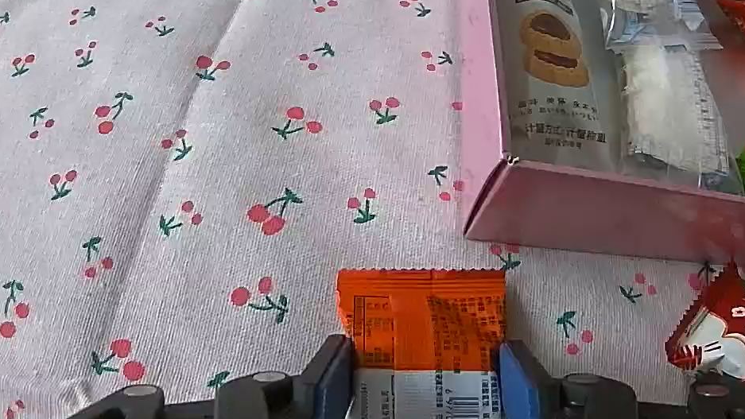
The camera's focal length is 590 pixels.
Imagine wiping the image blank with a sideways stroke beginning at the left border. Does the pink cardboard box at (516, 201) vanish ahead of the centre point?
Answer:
no
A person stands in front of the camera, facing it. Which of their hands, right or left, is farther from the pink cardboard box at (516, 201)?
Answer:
right
